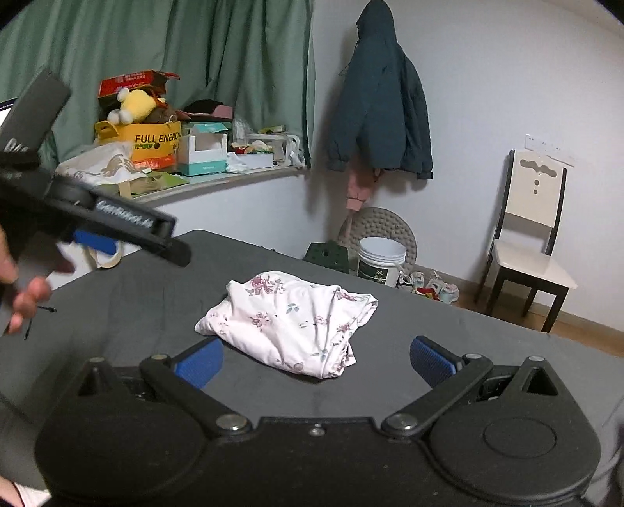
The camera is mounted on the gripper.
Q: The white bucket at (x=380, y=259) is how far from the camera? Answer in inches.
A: 55.0 inches or so.
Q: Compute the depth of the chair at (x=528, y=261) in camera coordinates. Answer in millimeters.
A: The depth is 1108 millimeters.
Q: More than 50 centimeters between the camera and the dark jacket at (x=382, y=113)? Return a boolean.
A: True
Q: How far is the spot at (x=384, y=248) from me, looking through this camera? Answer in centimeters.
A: About 146.4 centimeters.
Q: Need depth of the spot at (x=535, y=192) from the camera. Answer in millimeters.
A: I'd say 1182 millimeters.
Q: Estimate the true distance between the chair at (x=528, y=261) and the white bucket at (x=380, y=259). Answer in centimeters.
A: They're about 73.7 centimeters apart.
